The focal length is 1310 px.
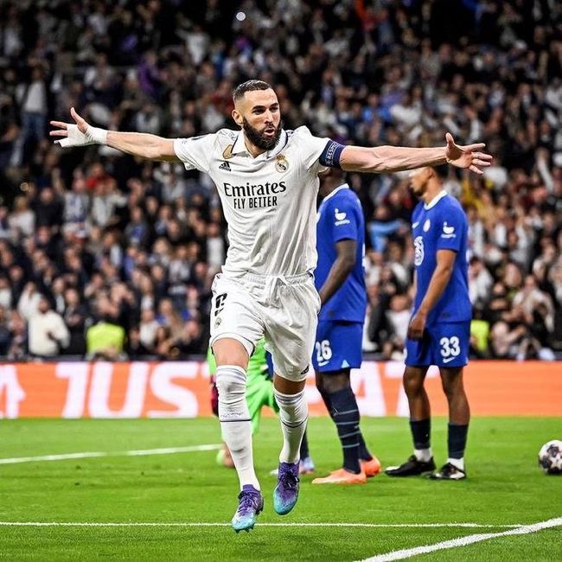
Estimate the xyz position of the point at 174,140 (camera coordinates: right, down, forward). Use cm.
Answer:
(-66, -87, 817)

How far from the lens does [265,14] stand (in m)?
27.8

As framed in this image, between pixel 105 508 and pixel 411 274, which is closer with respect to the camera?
pixel 105 508

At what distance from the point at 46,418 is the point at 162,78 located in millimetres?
9826

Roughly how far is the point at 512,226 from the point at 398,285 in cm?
246

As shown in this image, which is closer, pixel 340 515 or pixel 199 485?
pixel 340 515

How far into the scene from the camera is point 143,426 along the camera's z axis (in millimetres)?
17141

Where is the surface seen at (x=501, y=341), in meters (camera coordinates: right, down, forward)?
(3.31, 0.91, 19.69)

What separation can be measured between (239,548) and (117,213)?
57.6 feet

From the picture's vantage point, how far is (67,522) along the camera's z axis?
8.05 metres

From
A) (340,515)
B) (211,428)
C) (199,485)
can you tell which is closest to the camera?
(340,515)

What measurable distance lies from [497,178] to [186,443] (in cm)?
1041

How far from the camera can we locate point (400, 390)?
60.2ft

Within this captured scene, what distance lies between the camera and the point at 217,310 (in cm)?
781

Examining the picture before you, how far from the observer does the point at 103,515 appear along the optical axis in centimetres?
838

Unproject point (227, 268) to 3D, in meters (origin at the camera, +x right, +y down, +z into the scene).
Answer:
(-0.32, -0.08, 7.99)

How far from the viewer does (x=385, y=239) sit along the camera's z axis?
72.8 ft

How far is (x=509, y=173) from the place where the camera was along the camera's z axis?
2328cm

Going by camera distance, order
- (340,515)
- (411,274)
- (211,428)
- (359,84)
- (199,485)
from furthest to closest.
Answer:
(359,84)
(411,274)
(211,428)
(199,485)
(340,515)

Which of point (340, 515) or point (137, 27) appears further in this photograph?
point (137, 27)

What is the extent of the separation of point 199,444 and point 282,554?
296 inches

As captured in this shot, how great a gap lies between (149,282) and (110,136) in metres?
13.5

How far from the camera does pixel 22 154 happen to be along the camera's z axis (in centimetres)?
2600
